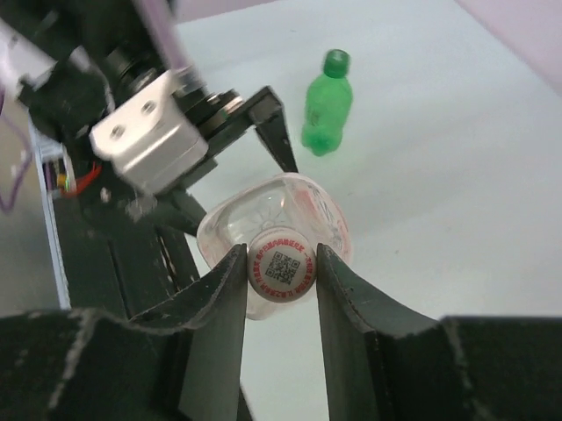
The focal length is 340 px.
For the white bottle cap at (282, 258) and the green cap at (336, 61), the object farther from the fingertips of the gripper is the green cap.
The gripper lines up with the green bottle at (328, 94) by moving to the right.
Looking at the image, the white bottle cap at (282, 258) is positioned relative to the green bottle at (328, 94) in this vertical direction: down.
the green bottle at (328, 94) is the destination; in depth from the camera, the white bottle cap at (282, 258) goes farther
